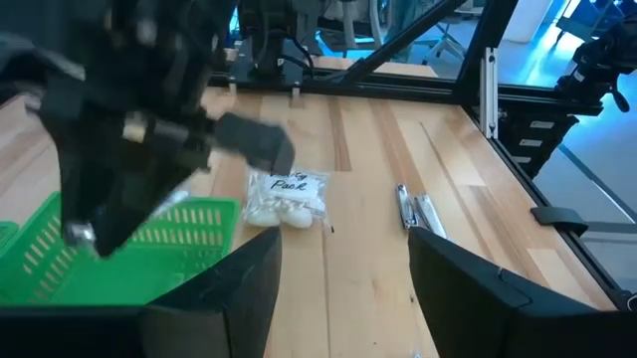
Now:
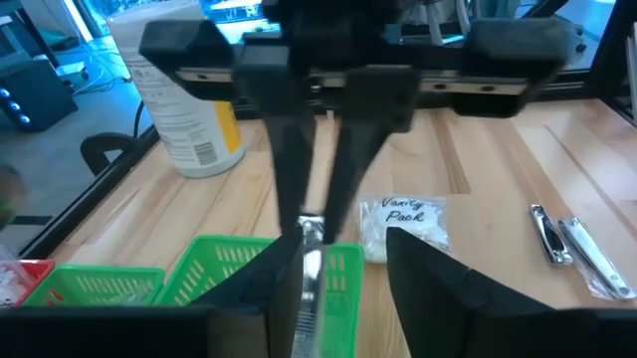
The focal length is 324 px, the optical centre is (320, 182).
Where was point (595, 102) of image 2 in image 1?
[457, 108]
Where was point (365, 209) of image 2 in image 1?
[254, 177]
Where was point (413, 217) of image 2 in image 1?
[296, 186]
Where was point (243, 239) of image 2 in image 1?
hidden
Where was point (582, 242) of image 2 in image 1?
[428, 213]
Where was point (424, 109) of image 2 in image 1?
[323, 95]
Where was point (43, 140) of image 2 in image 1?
out of view
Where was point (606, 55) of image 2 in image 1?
[467, 71]
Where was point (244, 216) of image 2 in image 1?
hidden
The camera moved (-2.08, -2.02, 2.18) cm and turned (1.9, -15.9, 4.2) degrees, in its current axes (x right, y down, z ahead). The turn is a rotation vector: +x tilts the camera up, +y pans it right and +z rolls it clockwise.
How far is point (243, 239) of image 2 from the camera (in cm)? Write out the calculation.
Match in image 1: hidden, so can't triangulate
Depth by eye ≈ 28.1 cm
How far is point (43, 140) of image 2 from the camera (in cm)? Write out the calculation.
Match in image 1: out of view, so can't triangulate
Depth by eye ≈ 270.7 cm
